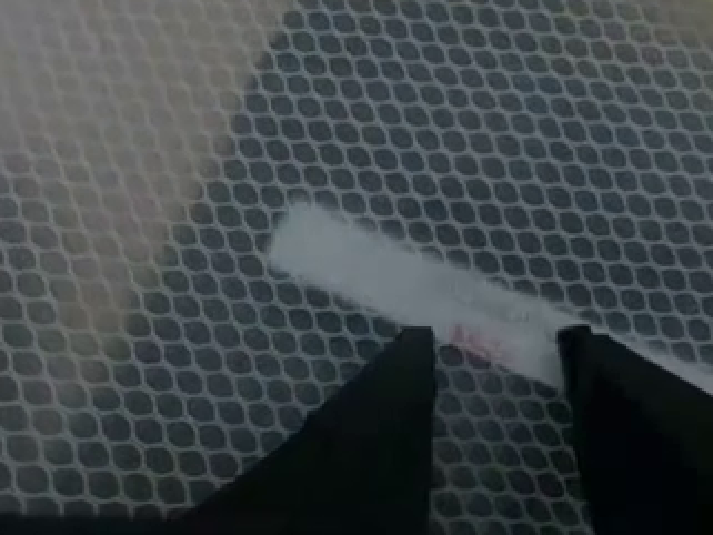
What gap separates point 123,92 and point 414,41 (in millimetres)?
52

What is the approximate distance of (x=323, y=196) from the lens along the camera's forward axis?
122 mm

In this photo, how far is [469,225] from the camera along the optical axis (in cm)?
12.2

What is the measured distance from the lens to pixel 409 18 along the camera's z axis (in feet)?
0.434

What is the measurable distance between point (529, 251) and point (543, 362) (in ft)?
0.062

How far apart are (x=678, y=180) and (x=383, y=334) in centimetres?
6.2

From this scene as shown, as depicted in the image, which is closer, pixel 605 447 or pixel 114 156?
pixel 605 447

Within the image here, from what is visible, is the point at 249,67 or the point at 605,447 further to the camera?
the point at 249,67

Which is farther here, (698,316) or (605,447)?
(698,316)

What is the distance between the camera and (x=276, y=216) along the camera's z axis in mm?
120

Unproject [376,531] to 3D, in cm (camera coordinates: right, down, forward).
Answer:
(0.2, 2.3, 6.3)

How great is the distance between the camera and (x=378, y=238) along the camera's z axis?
0.120 m

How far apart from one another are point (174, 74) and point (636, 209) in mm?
85

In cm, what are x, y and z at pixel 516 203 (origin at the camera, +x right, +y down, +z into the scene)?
(2.8, -1.1, 12.4)

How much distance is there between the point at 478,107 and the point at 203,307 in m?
0.059

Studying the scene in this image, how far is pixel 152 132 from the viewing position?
4.85 inches

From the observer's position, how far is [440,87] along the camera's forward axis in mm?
129

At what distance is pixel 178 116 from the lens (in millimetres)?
124

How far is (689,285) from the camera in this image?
0.122 meters

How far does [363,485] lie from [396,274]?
0.194 feet

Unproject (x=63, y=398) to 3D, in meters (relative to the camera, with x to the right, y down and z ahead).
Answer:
(-0.043, 0.019, 0.111)
